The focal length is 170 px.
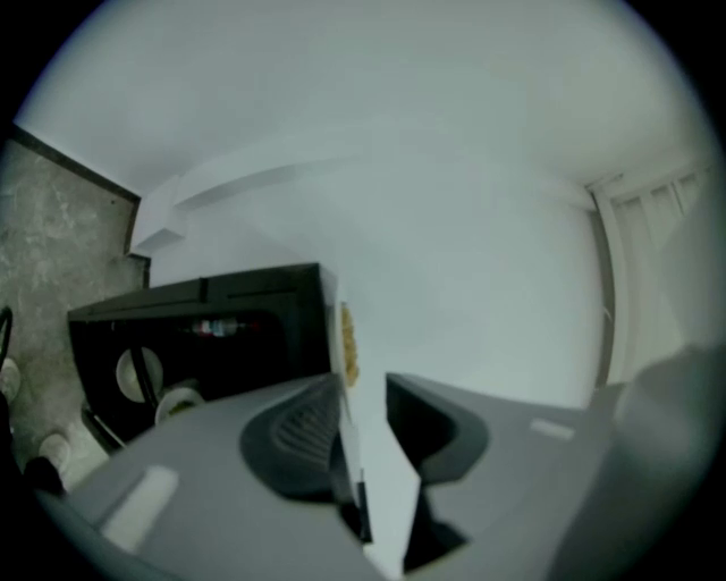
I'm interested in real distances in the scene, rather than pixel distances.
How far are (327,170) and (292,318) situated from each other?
53.5 cm

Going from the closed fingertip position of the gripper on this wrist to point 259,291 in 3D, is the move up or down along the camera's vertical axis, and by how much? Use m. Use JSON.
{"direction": "up", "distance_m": 0.053}

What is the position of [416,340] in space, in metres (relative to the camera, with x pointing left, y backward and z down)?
(-0.154, -0.473, 0.146)

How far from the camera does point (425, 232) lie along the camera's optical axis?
47.6 centimetres

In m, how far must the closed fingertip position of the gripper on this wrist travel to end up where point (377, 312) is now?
0.36

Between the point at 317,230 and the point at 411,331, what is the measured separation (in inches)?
15.86

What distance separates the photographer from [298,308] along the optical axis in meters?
0.13

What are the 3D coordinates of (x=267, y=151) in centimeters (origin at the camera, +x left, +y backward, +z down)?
(32.7, -43.9, -47.3)

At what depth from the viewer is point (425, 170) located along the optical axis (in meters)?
0.47

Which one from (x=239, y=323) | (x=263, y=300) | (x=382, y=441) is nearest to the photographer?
(x=263, y=300)

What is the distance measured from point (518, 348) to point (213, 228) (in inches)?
47.21

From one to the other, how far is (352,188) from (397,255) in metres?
0.25

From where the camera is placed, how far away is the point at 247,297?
125 millimetres

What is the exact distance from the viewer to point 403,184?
18.55 inches

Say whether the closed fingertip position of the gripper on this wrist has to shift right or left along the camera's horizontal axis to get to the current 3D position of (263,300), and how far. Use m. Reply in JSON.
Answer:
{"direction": "left", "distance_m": 0.088}

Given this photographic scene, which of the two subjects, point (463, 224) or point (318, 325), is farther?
point (463, 224)

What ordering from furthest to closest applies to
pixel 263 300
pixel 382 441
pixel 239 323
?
pixel 382 441, pixel 239 323, pixel 263 300

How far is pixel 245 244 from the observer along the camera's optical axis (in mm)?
480

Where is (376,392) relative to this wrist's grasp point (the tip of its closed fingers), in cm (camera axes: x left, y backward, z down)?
(-2.9, -35.8, 25.1)

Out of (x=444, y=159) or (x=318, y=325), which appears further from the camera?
(x=444, y=159)

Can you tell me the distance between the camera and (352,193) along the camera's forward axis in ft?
1.55

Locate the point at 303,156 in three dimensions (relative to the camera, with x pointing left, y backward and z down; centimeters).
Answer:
(19.2, -44.6, -43.0)

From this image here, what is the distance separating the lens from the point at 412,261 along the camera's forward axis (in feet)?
1.56

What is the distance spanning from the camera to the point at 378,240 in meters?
0.47

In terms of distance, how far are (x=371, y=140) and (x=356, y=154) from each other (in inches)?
3.11

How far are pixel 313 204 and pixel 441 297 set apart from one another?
1.570 feet

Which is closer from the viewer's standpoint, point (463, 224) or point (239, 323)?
point (239, 323)
